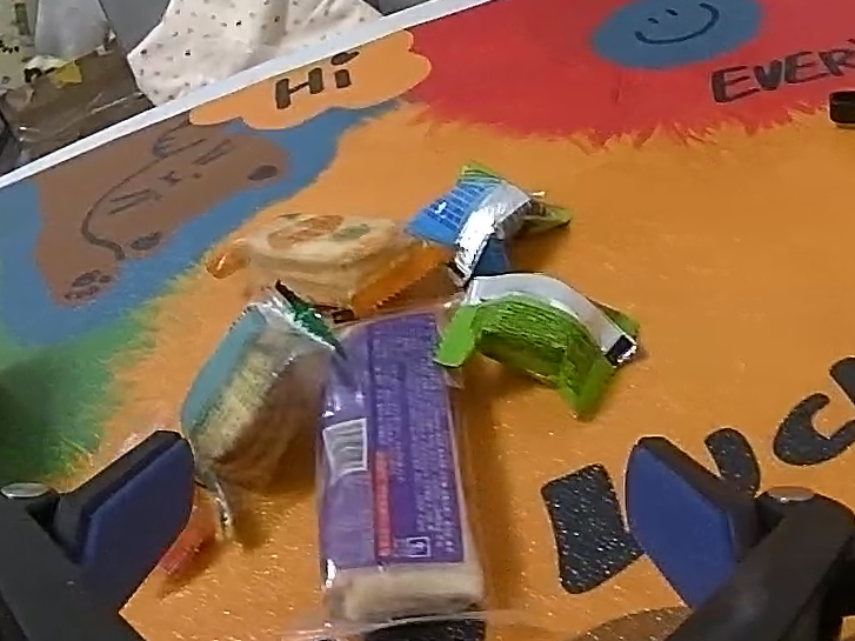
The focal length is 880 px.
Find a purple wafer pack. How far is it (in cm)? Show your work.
Position in the image: (395, 461)
Edge pixels: (317, 481), (460, 463)
Span in pixels = √((460 − 317)² + (481 − 463)²) = 144 px
True span ≈ 4.3 cm
Distance from the camera = focal length × true span / span in pixels = 880 × 4.3 / 144 = 26.3 cm
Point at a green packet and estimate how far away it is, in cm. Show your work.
Position in the image: (539, 338)
Edge pixels: (453, 304), (619, 367)
Span in pixels = √((619 − 453)² + (367 − 304)²) = 178 px
True span ≈ 6.0 cm
Distance from the camera = focal length × true span / span in pixels = 880 × 6.0 / 178 = 29.7 cm
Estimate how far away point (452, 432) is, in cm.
26.6
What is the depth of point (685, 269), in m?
0.313
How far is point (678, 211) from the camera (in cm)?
33.8
